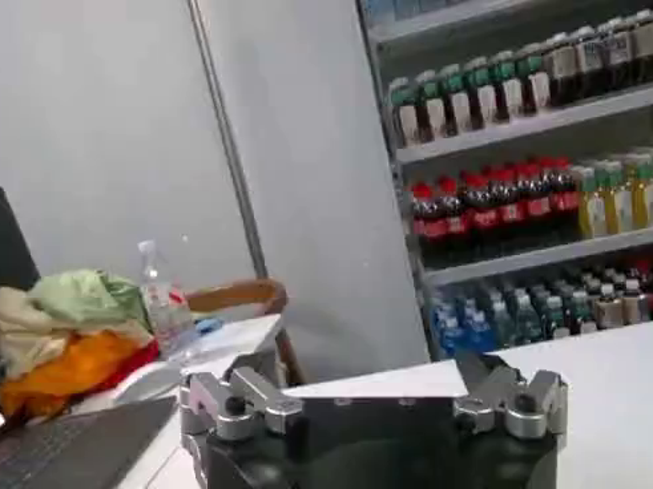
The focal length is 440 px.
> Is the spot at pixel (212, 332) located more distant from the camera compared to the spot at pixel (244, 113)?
No
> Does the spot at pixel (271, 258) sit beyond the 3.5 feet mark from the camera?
Yes
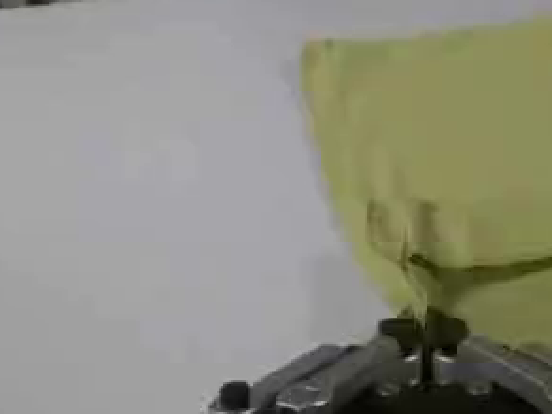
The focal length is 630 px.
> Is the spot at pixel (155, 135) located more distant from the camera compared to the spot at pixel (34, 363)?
Yes
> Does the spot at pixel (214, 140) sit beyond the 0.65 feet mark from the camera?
Yes
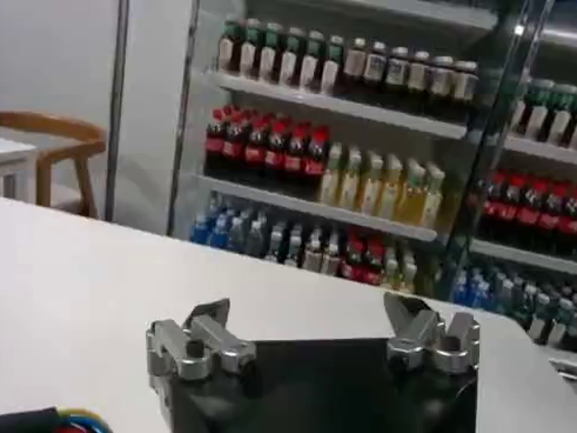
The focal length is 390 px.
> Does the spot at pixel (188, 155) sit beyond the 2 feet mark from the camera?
Yes
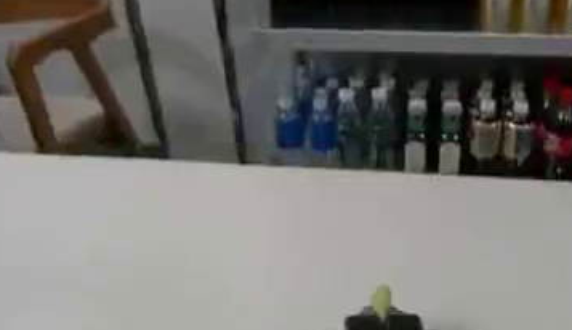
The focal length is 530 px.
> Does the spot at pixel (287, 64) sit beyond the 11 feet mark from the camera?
No
